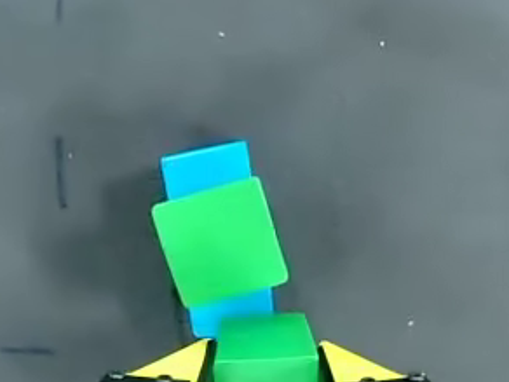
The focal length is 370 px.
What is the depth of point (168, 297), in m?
0.155
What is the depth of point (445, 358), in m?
0.171
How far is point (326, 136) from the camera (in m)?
0.157
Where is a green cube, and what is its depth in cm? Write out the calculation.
Position in the image: (220, 243)
Endpoints: (204, 190), (235, 296)
Size in pixels = √((235 - 204)² + (296 - 190)²) = 110 px
Actual size ≈ 2.9 cm
Depth = focal length × actual size / size in pixels = 370 × 2.9 / 110 = 9.8 cm
